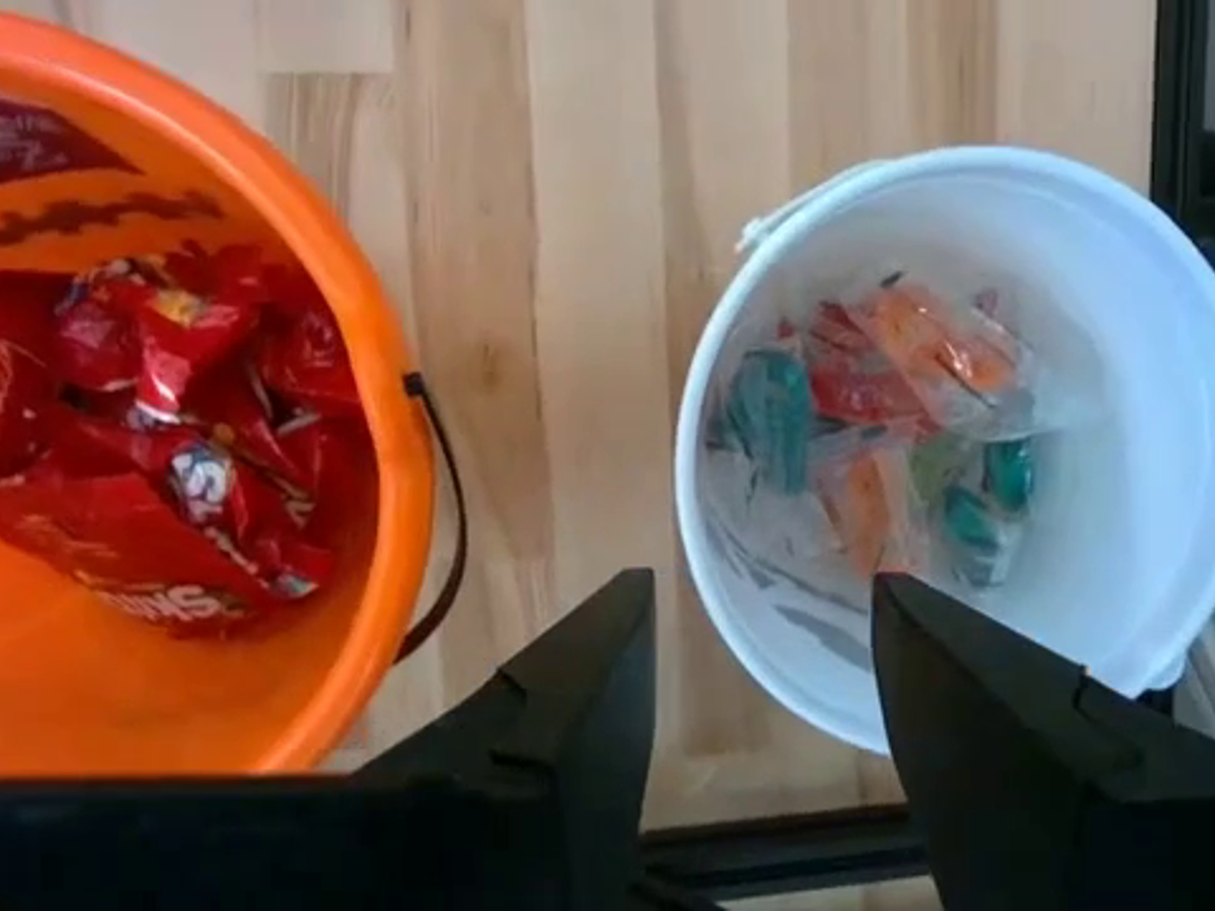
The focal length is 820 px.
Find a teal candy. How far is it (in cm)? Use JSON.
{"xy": [773, 403], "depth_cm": 25.5}
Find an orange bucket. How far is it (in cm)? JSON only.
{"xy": [36, 684], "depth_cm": 20.8}
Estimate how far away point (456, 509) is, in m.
0.29
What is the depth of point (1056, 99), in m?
0.30
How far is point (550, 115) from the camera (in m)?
0.28
